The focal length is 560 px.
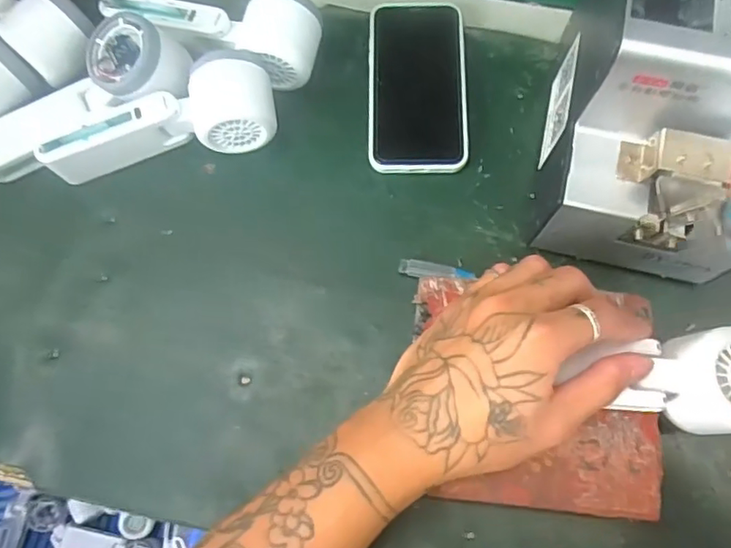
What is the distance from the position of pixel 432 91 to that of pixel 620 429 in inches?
10.60

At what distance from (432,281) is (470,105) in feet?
0.522

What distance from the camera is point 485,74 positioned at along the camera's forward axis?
1.453 feet

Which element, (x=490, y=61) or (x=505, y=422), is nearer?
(x=505, y=422)

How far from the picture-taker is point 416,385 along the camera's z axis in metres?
0.294

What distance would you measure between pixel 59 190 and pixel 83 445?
189 mm

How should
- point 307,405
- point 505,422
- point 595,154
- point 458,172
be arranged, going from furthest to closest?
point 458,172 > point 307,405 > point 595,154 > point 505,422

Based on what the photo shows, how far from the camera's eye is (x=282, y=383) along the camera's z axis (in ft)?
1.249

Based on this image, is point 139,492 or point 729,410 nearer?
point 729,410

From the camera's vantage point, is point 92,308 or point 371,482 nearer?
point 371,482

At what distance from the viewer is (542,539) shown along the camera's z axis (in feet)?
1.145

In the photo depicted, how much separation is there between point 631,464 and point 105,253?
0.373 meters

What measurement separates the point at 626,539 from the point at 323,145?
33.2 centimetres

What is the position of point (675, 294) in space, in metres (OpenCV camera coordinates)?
(0.224, 0.015, 0.407)

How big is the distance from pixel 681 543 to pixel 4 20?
57.8 cm

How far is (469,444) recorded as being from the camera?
0.278 m

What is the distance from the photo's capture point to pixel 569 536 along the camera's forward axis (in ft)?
1.148

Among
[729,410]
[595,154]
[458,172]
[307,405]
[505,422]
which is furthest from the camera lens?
[458,172]

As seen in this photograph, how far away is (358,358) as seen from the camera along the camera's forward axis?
15.25 inches

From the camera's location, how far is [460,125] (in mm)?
425

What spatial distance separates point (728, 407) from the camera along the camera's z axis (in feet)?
1.004

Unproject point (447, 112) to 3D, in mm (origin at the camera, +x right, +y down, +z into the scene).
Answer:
(62, -123, 427)

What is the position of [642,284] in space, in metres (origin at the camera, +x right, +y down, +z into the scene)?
(0.202, 0.008, 0.411)
